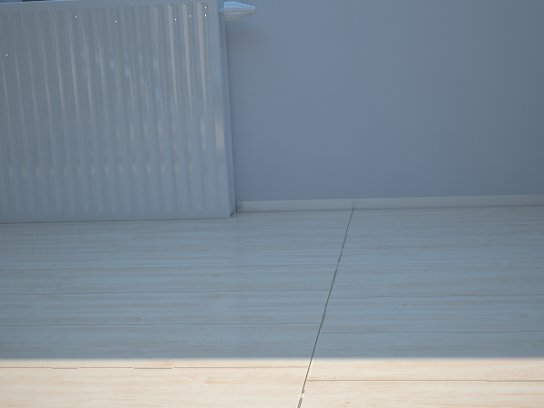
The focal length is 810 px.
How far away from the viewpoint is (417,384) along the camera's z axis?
1.35 metres

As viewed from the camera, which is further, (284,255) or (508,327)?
(284,255)

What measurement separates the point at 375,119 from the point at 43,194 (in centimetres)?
125

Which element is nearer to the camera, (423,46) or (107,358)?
(107,358)

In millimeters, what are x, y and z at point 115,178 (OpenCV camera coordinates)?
(-570, -91, 2976)

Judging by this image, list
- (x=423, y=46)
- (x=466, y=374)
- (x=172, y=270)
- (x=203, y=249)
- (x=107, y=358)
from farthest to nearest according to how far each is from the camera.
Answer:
(x=423, y=46)
(x=203, y=249)
(x=172, y=270)
(x=107, y=358)
(x=466, y=374)

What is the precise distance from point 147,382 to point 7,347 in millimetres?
389

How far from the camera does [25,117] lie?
298 centimetres

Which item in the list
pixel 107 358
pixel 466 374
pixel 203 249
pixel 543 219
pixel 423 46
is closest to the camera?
pixel 466 374

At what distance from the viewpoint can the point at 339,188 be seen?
2983 millimetres

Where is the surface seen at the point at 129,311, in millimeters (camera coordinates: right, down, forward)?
(-323, 246, 1860)

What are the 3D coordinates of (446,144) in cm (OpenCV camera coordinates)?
(63, -22, 290)

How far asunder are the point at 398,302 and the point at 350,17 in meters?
1.38

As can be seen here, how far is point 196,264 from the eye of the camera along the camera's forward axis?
2.27 m

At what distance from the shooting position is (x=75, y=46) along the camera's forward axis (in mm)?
2911

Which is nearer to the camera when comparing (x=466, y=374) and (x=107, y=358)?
(x=466, y=374)

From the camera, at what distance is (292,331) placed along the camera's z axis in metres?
1.66

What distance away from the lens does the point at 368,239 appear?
247 cm

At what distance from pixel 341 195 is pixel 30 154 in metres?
1.15

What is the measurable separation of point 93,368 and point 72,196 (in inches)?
62.2

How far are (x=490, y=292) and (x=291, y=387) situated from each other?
0.68 meters

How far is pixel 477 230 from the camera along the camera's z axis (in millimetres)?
2514

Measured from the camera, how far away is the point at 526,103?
2.83m
